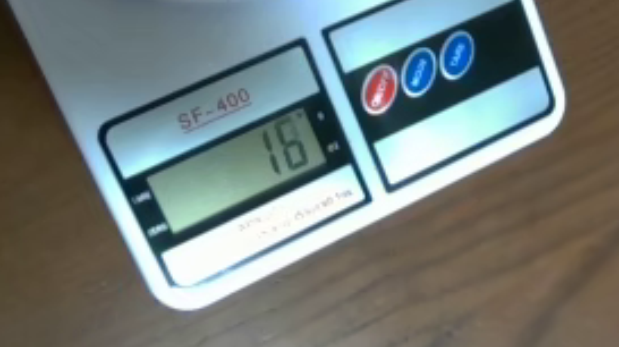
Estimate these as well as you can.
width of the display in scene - 1.8 centimeters
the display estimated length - 5.0 centimeters
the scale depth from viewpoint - 22.3 centimeters
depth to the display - 22.5 centimeters
